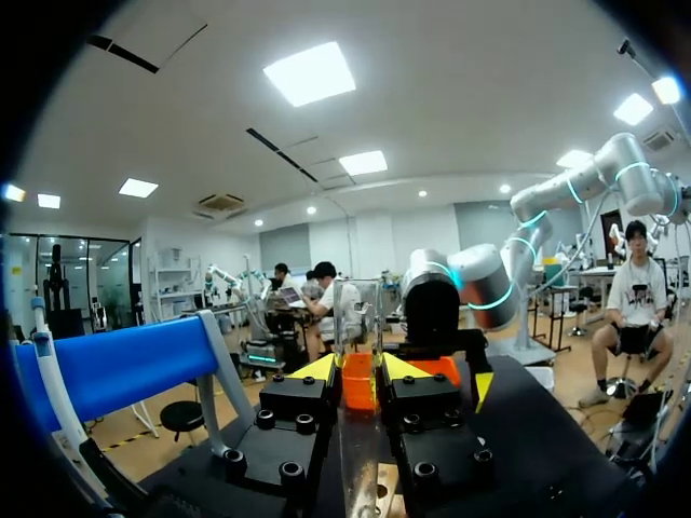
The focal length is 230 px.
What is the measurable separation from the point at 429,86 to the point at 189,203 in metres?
4.039

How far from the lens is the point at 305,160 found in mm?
2774

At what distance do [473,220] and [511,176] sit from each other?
5.824 feet

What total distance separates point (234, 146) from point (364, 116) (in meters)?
1.474

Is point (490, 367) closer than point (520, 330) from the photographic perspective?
Yes

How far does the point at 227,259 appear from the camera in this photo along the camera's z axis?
509.3cm

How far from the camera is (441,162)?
310.1 centimetres

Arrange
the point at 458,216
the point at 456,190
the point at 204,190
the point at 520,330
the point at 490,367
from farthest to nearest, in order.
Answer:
the point at 458,216 > the point at 456,190 > the point at 204,190 > the point at 520,330 > the point at 490,367

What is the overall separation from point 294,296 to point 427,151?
2625 mm

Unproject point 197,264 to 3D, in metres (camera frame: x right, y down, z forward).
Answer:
(-3.472, -0.114, 4.112)

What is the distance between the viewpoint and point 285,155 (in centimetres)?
254.9

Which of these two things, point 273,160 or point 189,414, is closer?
point 189,414

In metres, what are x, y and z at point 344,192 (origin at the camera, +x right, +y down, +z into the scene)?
(-0.217, -1.408, 4.001)

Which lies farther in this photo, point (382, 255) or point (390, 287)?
point (382, 255)

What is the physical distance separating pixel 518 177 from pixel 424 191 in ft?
6.422

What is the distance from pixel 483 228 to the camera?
4.889 meters

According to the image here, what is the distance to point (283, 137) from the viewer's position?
2137 mm

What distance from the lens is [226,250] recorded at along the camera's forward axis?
16.664ft

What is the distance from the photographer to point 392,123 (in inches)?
83.37

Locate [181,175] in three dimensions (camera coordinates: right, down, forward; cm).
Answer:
(-237.1, -128.7, 223.7)

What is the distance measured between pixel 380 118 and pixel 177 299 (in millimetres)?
4593

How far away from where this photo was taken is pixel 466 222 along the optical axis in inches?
196.23

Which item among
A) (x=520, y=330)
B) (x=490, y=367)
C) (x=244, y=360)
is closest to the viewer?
(x=490, y=367)
